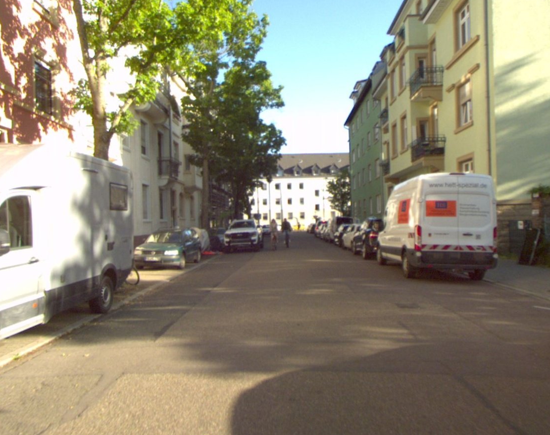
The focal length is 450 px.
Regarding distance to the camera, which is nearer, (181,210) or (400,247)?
(400,247)

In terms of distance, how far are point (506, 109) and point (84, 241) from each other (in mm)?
15297

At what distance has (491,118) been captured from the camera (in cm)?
1705

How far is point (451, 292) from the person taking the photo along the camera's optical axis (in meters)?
10.2

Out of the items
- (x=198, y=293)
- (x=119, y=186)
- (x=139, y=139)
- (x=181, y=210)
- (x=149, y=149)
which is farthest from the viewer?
(x=181, y=210)

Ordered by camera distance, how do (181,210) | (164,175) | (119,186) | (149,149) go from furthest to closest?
(181,210) > (164,175) > (149,149) > (119,186)

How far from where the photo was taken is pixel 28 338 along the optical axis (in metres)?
5.76

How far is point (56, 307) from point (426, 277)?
10.1m

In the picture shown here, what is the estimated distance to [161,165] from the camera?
90.3 feet

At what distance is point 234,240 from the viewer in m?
24.1

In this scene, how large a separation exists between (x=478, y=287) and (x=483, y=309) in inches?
127

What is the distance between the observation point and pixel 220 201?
1721 inches

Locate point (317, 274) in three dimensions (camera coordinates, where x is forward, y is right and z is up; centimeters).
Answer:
(1353, 122, -172)

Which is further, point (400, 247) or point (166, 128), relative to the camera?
point (166, 128)

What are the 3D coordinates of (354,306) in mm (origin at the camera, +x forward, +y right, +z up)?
(8410, 1450, -1664)

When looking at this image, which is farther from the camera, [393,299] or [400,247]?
[400,247]

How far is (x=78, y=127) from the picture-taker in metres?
16.0

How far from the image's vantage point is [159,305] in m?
9.64

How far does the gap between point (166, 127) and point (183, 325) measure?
21.9 metres

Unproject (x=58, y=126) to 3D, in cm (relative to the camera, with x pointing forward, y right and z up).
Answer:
(1441, -710, 294)

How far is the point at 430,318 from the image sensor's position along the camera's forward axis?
7405mm

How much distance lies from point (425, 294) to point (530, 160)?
9563 millimetres

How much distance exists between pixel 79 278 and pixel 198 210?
97.9ft
